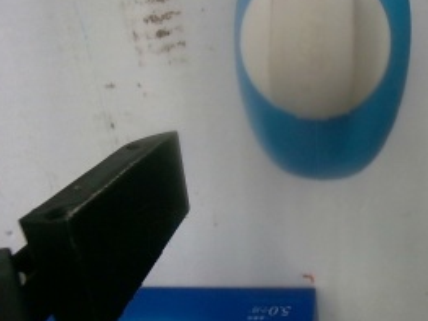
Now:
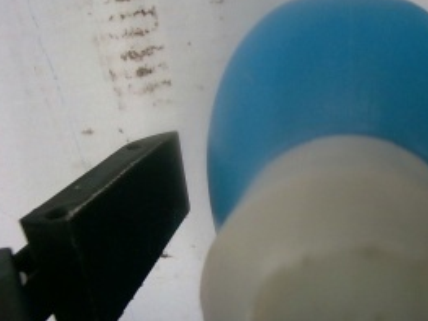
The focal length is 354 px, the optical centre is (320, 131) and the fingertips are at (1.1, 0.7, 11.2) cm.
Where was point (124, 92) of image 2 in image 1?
[144, 50]
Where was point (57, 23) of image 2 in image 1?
out of view
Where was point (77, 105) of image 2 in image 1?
[102, 61]
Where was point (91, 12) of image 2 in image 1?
out of view
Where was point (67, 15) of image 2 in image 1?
out of view
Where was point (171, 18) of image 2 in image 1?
out of view
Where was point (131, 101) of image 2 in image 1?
[149, 59]
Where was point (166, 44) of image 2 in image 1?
[183, 10]
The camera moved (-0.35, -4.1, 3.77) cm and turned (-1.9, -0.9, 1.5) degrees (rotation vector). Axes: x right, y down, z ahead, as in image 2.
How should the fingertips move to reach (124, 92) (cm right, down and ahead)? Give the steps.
Match in image 1: (144, 50)
Lens distortion: small
Corrected for the turn = (144, 50) rotated by (1.9, 0.9, -1.5) degrees = (147, 43)
Parallax in y = 43 - 92 = -49 px
Pixels from centre = 43 - 131 = -88 px
Depth = (focal length * move down - pixels from centre * move ahead) / parallax = (354 * (-4.1) - (-88) * 3.77) / (-49) = (-1451.4 - (-331.76)) / (-49) = -1119.64 / (-49) = 22.8 cm
Right of the camera = (x - centre x) * depth / focal length = (124 - 320) * 22.8 / 354 = -12.6 cm
Down from the camera = (y - centre y) * depth / focal length = (92 - 131) * 22.8 / 354 = -2.5 cm
From the fingertips = (right, down, depth) - fingertips = (-12.6, -2.5, 22.8) - (1.1, 0.7, 11.2) = (-13.7, -3.2, 11.6) cm
Between the fingers? no
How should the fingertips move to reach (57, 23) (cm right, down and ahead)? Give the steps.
Match in image 1: out of view, so can't triangulate
Depth ≈ 21.8 cm
Right of the camera ≈ -16.4 cm
Down from the camera ≈ -6.7 cm
From the fingertips = (right, down, depth) - fingertips = (-16.4, -6.7, 21.8) - (1.1, 0.7, 11.2) = (-17.5, -7.4, 10.6) cm
Between the fingers? no
